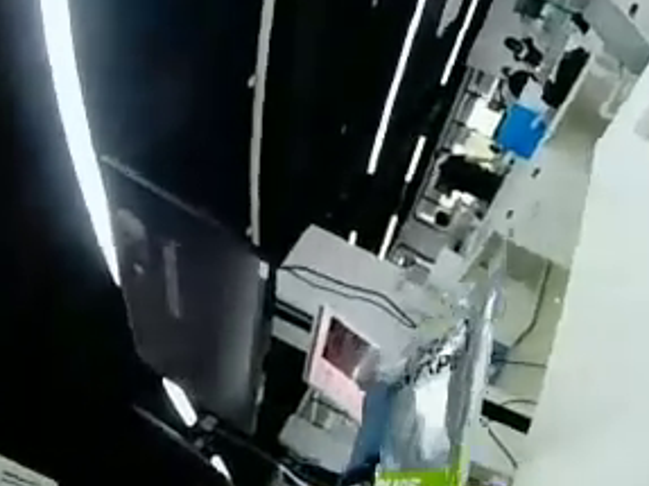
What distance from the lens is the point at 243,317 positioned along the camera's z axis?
758mm

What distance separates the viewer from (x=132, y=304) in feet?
3.177

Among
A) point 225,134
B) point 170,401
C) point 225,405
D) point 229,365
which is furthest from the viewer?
point 170,401

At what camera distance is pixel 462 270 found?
3670 mm

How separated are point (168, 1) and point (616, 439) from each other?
2.771 meters

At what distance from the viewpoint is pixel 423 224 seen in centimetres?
561.8

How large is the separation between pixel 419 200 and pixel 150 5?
4053 mm

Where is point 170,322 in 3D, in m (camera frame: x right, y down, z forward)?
(-0.311, 0.148, 0.911)

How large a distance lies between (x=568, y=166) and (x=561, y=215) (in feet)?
1.266

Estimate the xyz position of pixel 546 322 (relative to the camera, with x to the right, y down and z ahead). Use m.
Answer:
(1.631, 0.584, 3.245)

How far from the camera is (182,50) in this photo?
104.21 inches

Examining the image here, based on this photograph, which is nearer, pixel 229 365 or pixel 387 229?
pixel 229 365

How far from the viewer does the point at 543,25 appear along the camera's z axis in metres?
4.894

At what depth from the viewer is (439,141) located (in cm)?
561.6

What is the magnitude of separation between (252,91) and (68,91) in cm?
184.0

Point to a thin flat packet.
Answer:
(464, 396)

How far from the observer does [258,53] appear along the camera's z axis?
312.5cm

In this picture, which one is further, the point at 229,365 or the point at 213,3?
the point at 213,3
